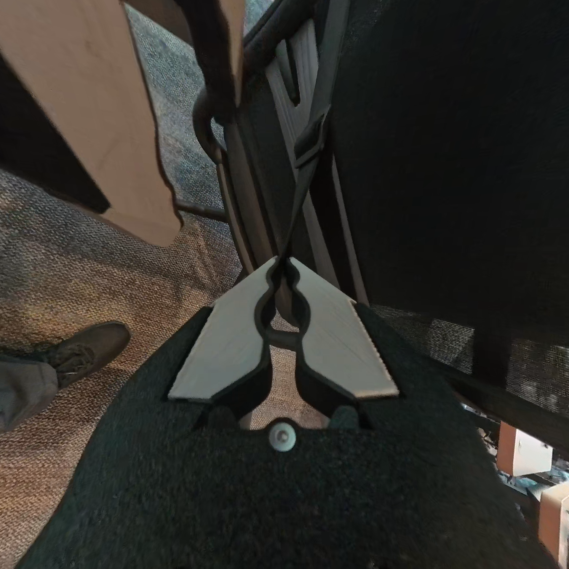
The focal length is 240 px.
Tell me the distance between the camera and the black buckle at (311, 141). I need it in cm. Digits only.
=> 14.2
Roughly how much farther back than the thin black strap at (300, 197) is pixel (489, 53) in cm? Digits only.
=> 3.0
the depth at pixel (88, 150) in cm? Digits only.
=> 4.9
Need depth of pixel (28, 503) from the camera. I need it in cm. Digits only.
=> 57.1
